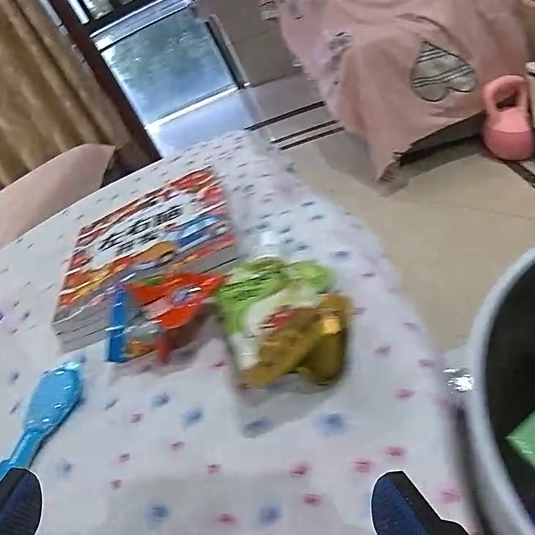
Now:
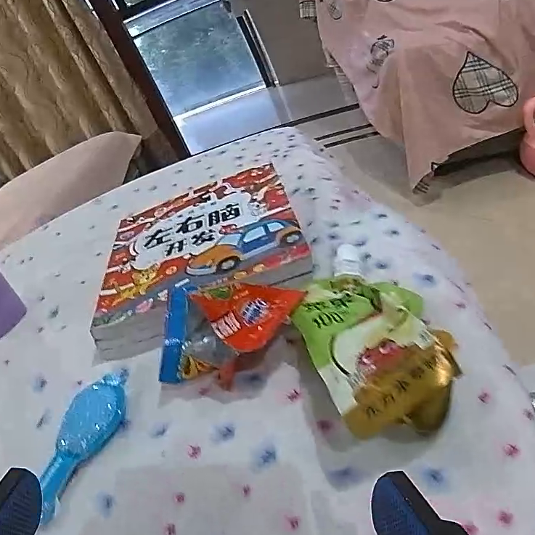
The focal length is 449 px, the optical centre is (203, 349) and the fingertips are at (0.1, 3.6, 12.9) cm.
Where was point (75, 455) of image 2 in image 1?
[40, 431]
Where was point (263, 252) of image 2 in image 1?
[196, 245]
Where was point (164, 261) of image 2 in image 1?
[115, 260]
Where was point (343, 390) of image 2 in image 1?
[250, 351]
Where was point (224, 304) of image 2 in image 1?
[157, 290]
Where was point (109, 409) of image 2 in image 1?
[67, 389]
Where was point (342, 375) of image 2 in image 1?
[251, 339]
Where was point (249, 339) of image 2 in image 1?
[179, 318]
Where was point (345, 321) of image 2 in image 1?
[258, 295]
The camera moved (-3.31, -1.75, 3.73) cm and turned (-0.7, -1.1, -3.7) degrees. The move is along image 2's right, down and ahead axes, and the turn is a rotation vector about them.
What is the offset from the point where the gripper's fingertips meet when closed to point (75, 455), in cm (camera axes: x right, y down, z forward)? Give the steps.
In image 1: (40, 431)
Lens distortion: noticeable, but triangulation still works here
Without the rotation = (40, 431) rotated by (0.7, 1.1, 3.7) degrees = (45, 414)
Parallax in y = 414 - 455 = -41 px
Pixels from centre = 414 - 349 = 65 px
Depth = (focal length * move down - pixels from centre * move ahead) / parallax = (449 * (-1.75) - 65 * 3.73) / (-41) = (-785.75 - 242.45) / (-41) = -1028.2 / (-41) = 25.1 cm
Right of the camera: about -7.5 cm
Down from the camera: about 6.2 cm
From the fingertips = (right, down, depth) - fingertips = (-7.5, 6.2, 25.1) - (0.1, 3.6, 12.9) = (-7.6, 2.6, 12.2) cm
Between the fingers? no
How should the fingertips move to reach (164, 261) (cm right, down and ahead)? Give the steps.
In image 1: (115, 260)
Lens distortion: too large to triangulate
Estimated depth: about 33.2 cm
Right of the camera = (x - centre x) * depth / focal length = (164 - 203) * 33.2 / 449 = -2.9 cm
Down from the camera = (y - centre y) * depth / focal length = (261 - 349) * 33.2 / 449 = -6.5 cm
From the fingertips = (right, down, depth) - fingertips = (-2.9, -6.5, 33.2) - (0.1, 3.6, 12.9) = (-3.0, -10.1, 20.3) cm
Between the fingers? no
